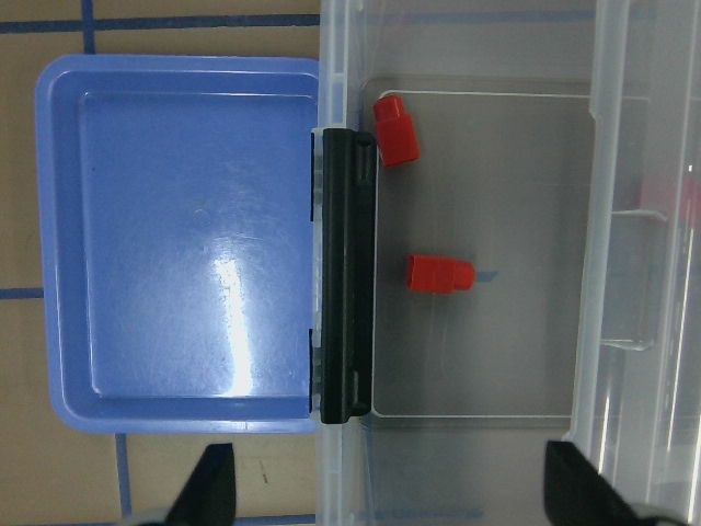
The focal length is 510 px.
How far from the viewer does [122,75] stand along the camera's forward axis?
43.5 cm

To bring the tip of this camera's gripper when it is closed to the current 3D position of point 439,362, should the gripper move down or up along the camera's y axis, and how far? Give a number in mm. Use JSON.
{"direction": "down", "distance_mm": 38}

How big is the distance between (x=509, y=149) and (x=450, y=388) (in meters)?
0.234

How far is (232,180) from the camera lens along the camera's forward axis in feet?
1.532

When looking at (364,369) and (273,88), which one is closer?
(364,369)

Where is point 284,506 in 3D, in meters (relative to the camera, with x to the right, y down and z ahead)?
(-0.070, 0.242, 0.501)

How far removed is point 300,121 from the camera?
464 millimetres

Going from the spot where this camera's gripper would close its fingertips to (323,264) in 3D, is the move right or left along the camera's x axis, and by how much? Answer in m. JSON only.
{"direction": "left", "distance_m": 0.031}

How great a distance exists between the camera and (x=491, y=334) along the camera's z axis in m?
0.489

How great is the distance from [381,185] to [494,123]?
119 mm

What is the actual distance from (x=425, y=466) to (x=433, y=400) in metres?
0.068

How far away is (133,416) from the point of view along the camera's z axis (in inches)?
18.34

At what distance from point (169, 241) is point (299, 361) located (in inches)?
6.53

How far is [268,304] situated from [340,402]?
0.187 m

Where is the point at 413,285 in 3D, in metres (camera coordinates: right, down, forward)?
(0.052, 0.020, 0.448)

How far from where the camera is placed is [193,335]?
1.576 feet

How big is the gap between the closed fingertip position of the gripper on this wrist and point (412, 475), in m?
0.377

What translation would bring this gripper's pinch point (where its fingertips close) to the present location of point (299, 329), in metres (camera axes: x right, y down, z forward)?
(-0.065, 0.005, 0.323)

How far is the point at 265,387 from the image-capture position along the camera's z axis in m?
0.488

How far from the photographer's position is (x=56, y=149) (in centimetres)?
43.9

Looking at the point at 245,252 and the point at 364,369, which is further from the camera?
the point at 245,252

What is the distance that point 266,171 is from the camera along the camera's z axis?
46.7 cm

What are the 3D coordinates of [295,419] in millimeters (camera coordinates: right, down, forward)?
(-56, 146, 472)

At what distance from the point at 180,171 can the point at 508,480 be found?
43.7 cm

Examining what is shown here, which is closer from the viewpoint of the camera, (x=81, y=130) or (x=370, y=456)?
(x=81, y=130)
